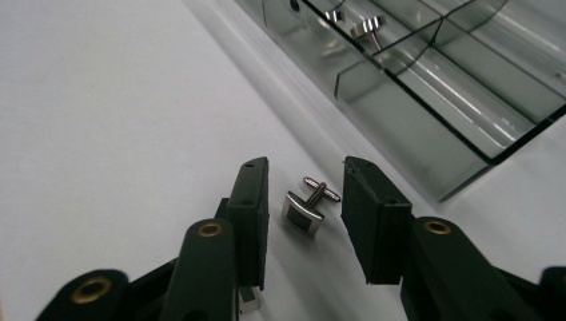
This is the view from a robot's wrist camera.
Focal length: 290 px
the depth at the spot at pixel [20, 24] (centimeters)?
I'd say 18.1 cm.
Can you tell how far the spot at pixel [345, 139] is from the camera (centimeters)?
Close to 13.4 cm.
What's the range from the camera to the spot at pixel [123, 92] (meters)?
Around 0.153 m.
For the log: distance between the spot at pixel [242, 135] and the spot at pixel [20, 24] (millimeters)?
I'd say 168 mm.
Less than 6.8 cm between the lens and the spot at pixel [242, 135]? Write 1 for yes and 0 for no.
0
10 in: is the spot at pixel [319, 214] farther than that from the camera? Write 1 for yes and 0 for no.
0
